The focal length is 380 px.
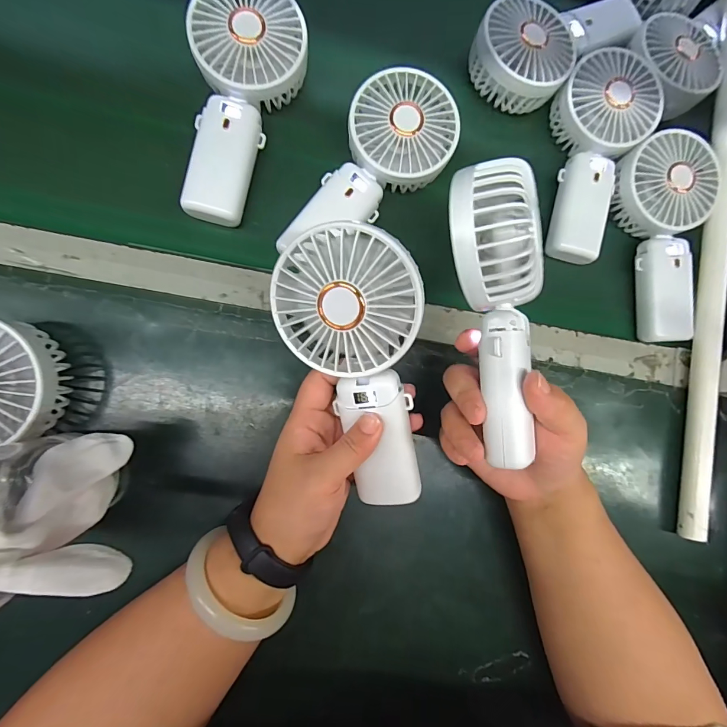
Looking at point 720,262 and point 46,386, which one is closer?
point 46,386

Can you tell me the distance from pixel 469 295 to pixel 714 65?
36.9 centimetres

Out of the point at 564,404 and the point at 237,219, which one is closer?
the point at 564,404

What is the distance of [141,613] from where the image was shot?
237 mm

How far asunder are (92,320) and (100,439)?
0.116 meters

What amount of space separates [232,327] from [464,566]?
27.3 cm

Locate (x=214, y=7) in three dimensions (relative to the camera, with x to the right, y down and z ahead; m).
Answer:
(-0.113, -0.271, 0.290)

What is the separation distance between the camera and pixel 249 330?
0.984 feet

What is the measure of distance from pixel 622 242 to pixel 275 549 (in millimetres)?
410

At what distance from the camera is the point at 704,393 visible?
33.6 cm

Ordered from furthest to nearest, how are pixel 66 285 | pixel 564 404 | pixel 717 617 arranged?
pixel 717 617
pixel 66 285
pixel 564 404

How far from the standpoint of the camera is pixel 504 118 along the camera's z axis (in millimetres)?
360

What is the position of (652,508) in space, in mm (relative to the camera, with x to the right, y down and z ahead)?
(259, 130, 343)

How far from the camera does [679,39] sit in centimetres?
34.6

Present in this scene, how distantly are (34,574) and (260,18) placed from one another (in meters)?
0.373

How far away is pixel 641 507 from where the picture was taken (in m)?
0.337

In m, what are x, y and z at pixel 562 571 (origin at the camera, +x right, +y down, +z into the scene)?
(0.139, 0.145, 0.266)

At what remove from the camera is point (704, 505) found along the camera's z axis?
326 millimetres

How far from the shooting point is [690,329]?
34.8 cm

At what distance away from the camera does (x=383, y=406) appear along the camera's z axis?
240mm

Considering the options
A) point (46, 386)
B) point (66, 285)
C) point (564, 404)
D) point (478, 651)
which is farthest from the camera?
point (478, 651)

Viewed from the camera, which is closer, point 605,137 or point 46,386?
point 46,386

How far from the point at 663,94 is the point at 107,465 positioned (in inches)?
20.25
